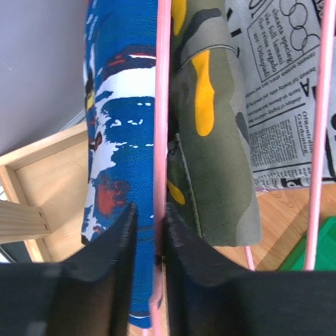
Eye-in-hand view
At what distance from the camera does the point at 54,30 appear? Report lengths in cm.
35.5
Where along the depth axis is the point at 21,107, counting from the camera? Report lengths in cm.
42.5
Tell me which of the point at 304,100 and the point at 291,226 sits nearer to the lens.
point at 304,100
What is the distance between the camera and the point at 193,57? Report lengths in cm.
22.3
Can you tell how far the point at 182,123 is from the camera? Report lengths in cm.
24.4
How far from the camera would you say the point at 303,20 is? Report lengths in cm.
24.1
